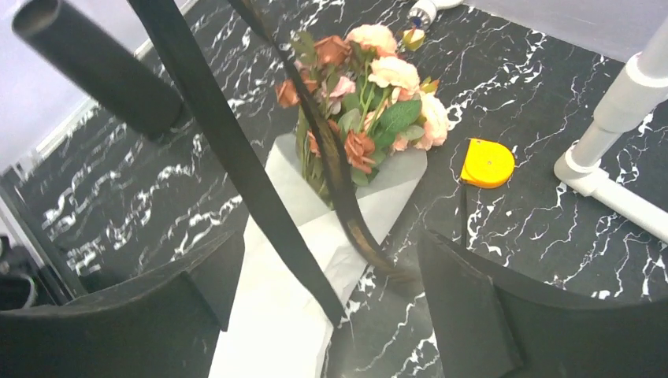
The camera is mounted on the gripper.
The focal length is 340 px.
farther from camera: the spot at (488,91) than the spot at (437,313)? Yes
Figure out the depth difference between the spot at (637,239) and the closer spot at (619,127)
No need to be exact. Approximately 3 inches
What's the z-distance of the black vase at (94,70) from the camera? No need to be exact. Approximately 18 inches
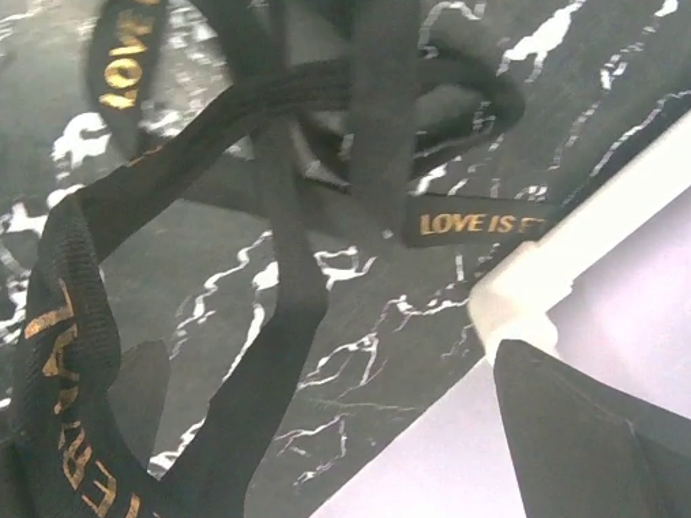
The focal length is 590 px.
farther from camera: the spot at (489,445) than the black ribbon at (284,199)? Yes
What's the z-distance of the spot at (383,480) from the camera? No need to be exact. Approximately 15 inches
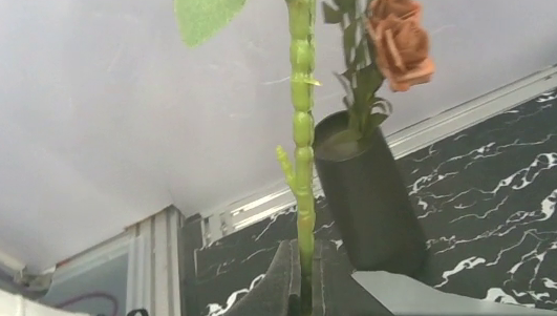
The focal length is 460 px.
farther from camera: the spot at (241,128) than the spot at (387,194)? Yes
What's the z-distance of the black vase at (372,202) from the camera? No need to be exact. Approximately 18 inches
